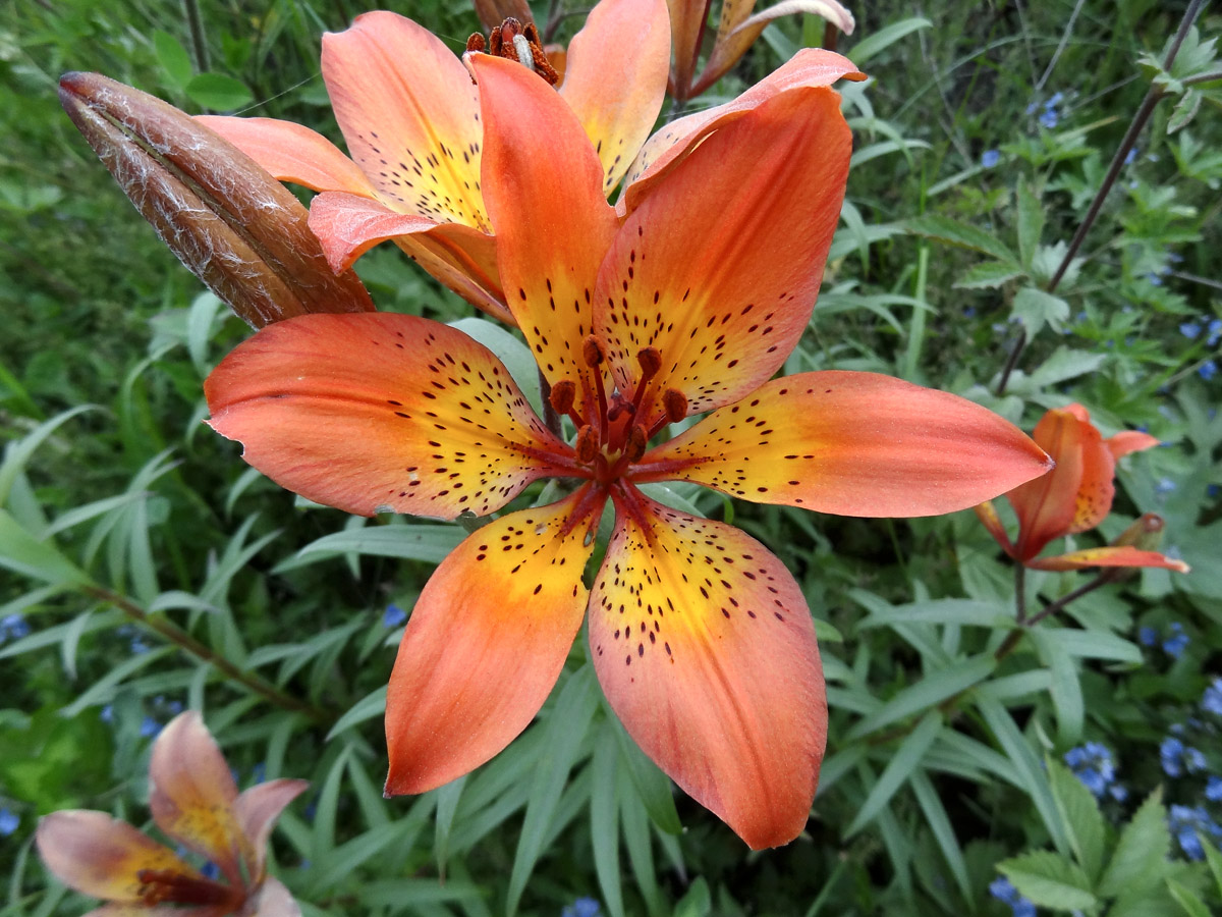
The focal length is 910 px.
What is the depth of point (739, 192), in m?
0.097
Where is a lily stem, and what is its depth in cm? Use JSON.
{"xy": [209, 654], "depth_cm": 21.3}
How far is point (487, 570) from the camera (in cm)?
10.4
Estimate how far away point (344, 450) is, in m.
0.097
